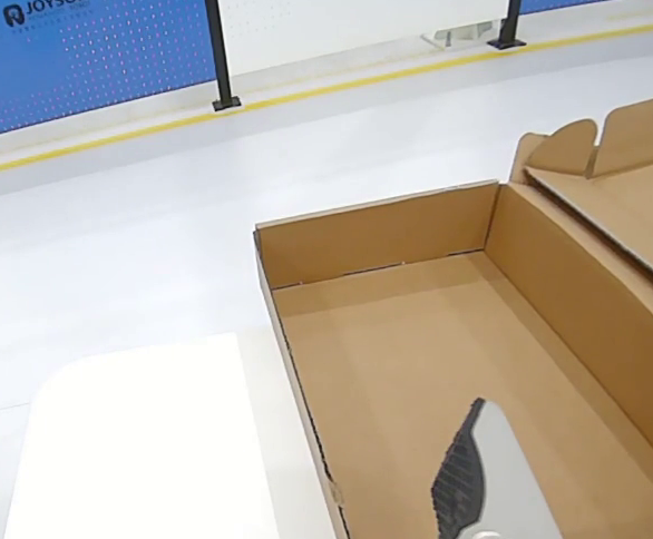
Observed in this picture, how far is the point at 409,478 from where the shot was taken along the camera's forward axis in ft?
1.10

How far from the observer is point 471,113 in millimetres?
2390

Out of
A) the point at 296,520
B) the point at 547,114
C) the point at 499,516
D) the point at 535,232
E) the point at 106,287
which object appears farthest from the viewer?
the point at 547,114

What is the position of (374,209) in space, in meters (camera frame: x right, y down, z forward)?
(0.037, -0.047, 0.473)

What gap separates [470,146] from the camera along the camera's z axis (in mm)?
2166

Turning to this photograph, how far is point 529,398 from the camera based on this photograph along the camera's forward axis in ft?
1.27

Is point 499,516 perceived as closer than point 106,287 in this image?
Yes

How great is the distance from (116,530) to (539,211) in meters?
0.38

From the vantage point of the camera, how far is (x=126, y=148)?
7.745 ft

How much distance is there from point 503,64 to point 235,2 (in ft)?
3.94

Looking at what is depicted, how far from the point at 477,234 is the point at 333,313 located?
0.14m

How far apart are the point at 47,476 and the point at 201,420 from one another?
0.12m

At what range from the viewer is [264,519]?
0.31 m

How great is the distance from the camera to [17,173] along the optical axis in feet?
7.38

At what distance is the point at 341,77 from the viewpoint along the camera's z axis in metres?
2.78

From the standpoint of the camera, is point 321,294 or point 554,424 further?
point 321,294

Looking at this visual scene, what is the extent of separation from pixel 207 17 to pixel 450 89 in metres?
1.08

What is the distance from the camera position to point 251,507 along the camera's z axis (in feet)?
1.04

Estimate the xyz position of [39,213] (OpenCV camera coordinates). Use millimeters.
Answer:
(-1101, -246, 1966)

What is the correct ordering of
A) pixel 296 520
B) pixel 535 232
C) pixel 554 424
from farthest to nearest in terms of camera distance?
pixel 535 232, pixel 554 424, pixel 296 520

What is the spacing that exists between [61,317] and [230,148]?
3.566ft

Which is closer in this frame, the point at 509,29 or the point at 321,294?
the point at 321,294

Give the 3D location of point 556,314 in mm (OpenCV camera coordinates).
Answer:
(160, 34, 429)
